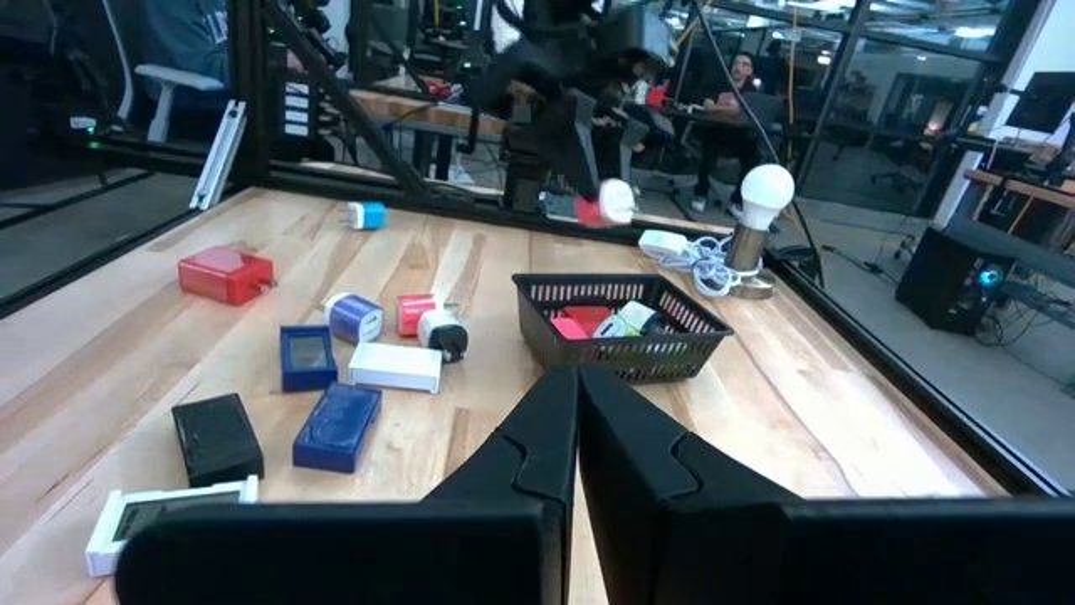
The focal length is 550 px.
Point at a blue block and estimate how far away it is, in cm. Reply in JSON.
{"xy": [326, 446], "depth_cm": 30.0}
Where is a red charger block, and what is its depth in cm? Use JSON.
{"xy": [225, 276], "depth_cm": 43.7}
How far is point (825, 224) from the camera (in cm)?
441.0
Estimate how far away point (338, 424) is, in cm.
31.6
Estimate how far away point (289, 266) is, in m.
0.529
